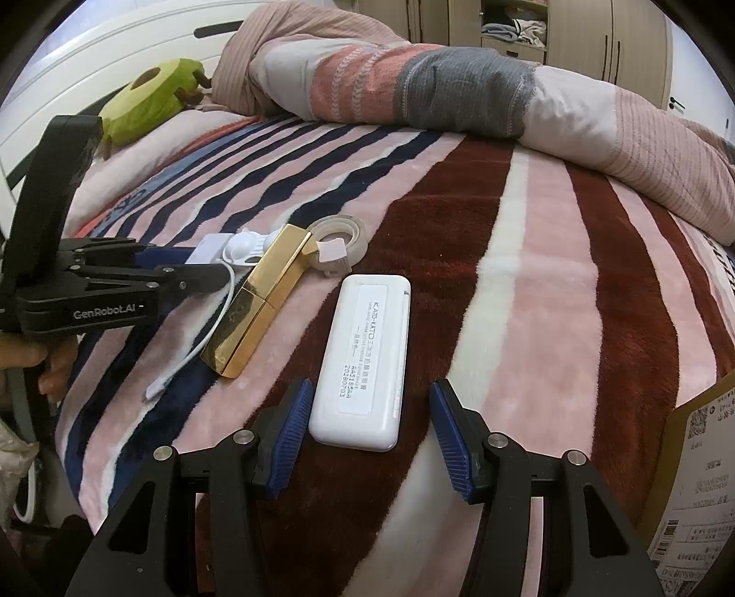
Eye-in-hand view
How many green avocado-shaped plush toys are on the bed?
Just one
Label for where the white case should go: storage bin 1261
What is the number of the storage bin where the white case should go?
The white case should go in storage bin 1261.
In this picture, how far from the camera is the point at (286, 166)?
0.293m.
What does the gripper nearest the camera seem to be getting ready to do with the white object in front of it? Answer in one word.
Grasping
Find the depth of the gold box at pixel (257, 303).
0.136m.
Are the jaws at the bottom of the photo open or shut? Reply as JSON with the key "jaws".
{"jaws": "open"}
